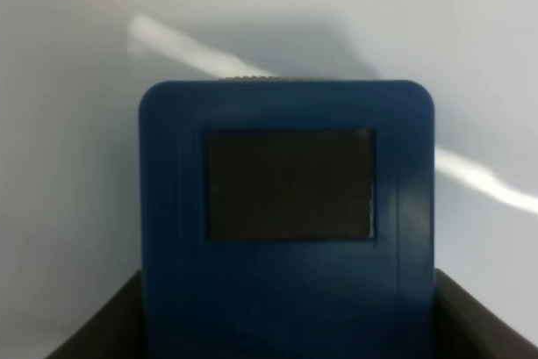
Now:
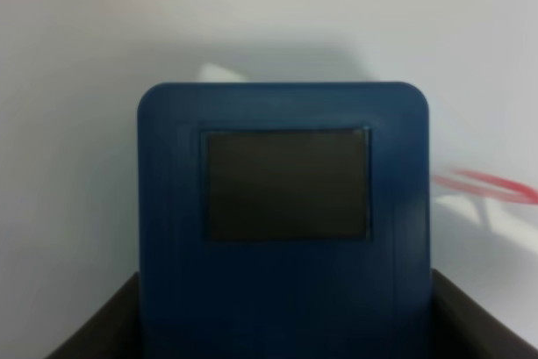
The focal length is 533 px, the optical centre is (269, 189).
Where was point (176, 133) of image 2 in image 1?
moved
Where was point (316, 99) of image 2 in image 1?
moved
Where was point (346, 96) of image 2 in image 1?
moved
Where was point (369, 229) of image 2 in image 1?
moved
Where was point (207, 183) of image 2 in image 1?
moved
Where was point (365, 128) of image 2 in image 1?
moved
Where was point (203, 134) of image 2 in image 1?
moved
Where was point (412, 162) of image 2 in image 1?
moved
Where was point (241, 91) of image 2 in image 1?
moved
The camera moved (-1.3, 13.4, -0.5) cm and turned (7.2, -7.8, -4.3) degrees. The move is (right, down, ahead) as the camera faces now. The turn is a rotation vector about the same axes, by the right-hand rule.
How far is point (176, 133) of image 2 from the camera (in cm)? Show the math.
In image 1: it moved, so can't triangulate
Depth ≈ 9.7 cm
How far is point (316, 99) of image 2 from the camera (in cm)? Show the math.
In image 1: it moved, so can't triangulate
Depth ≈ 10.0 cm
